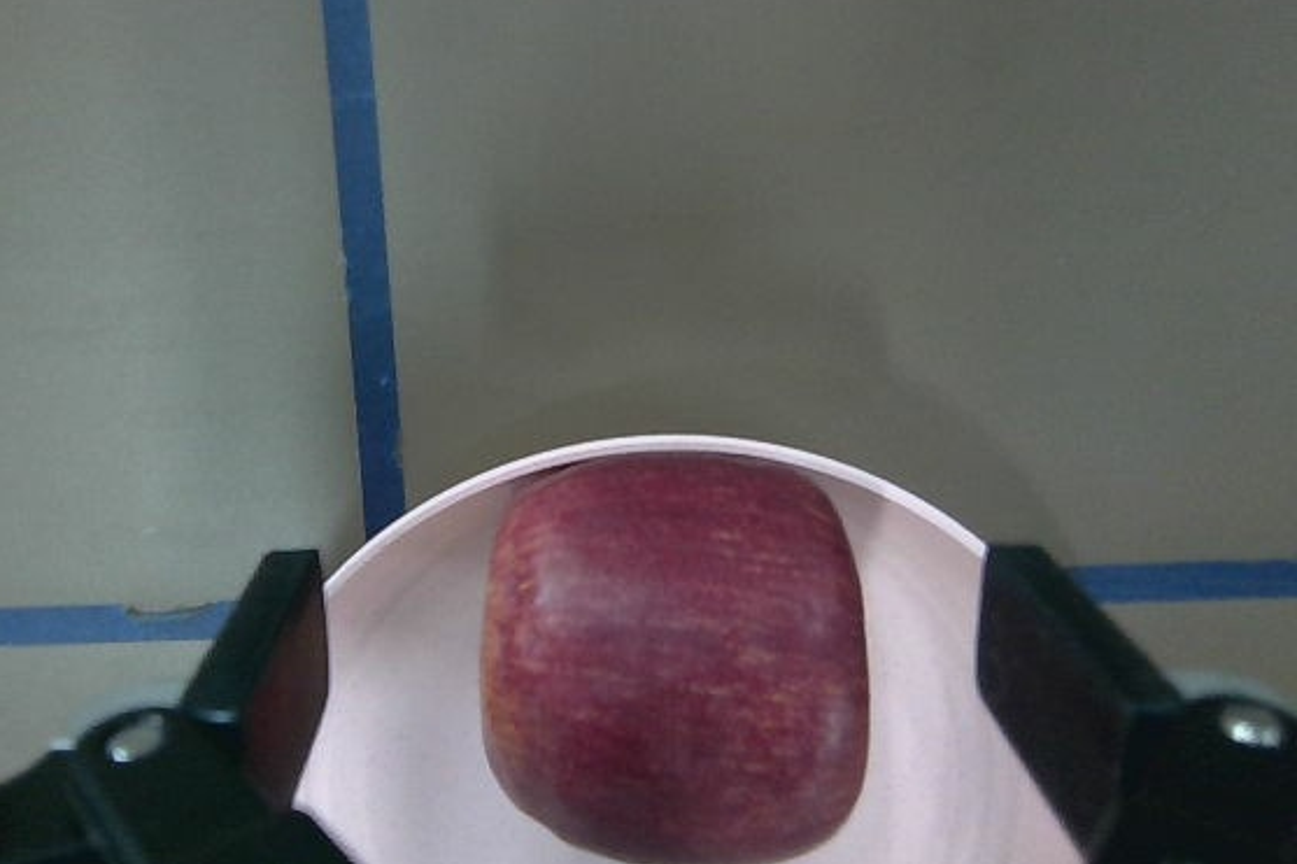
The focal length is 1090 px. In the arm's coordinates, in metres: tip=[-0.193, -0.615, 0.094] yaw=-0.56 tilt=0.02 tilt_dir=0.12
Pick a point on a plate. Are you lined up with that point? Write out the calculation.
Plate: pixel (902, 515)
Going straight down, the gripper lands at: (636, 495)
Offset right in the picture ≈ 0.057 m
Offset up in the picture ≈ -0.017 m
Picture right, in the arm's axes = (cos(yaw), sin(yaw)) = (cos(-0.56), sin(-0.56)) = (0.847, -0.531)
Picture up, in the arm's axes = (-sin(yaw), cos(yaw)) = (0.531, 0.847)
Move = offset right · picture right + offset up · picture up = 0.057 · (0.847, -0.531) + (-0.017) · (0.531, 0.847) = (0.039, -0.045) m
Target = tip + move = (-0.193, -0.615) + (0.039, -0.045) = (-0.154, -0.660) m
Distance to move = √(0.039² + (-0.045)²) = 0.060 m
Lined up (within 0.02 m)? 0.060 ≥ 0.02, so no
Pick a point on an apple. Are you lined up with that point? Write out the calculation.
Apple: pixel (671, 660)
Going straight down, the gripper lands at: (636, 495)
Offset right in the picture ≈ 0.004 m
Offset up in the picture ≈ -0.021 m
Picture right, in the arm's axes = (cos(yaw), sin(yaw)) = (cos(-0.56), sin(-0.56)) = (0.847, -0.531)
Picture up, in the arm's axes = (-sin(yaw), cos(yaw)) = (0.531, 0.847)
Move = offset right · picture right + offset up · picture up = 0.004 · (0.847, -0.531) + (-0.021) · (0.531, 0.847) = (-0.008, -0.020) m
Target = tip + move = (-0.193, -0.615) + (-0.008, -0.020) = (-0.201, -0.635) m
Distance to move = √((-0.008)² + (-0.020)²) = 0.022 m
Lined up (within 0.02 m)? 0.022 ≥ 0.02, so no
